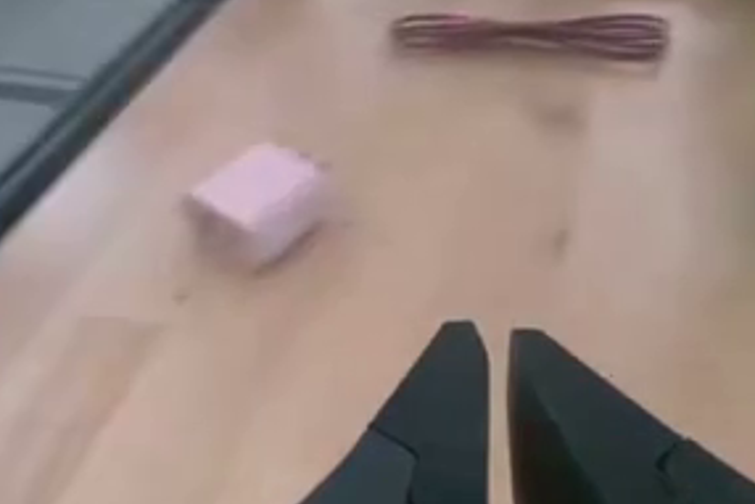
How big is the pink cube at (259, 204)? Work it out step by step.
Real size ≈ 5.4 cm
Edge pixels: (207, 244), (315, 163)
Apparent size = √((315 − 207)² + (244 − 163)²) = 135 px
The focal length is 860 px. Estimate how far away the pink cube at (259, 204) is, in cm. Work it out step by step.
Depth = focal length × real size / apparent size = 860 × 5.4 / 135 = 34.4 cm
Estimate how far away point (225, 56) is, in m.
0.471
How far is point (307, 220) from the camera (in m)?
0.348
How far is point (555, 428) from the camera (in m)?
0.081
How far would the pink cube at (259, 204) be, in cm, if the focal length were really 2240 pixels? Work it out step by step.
Depth = focal length × real size / apparent size = 2240 × 5.4 / 135 = 89.6 cm
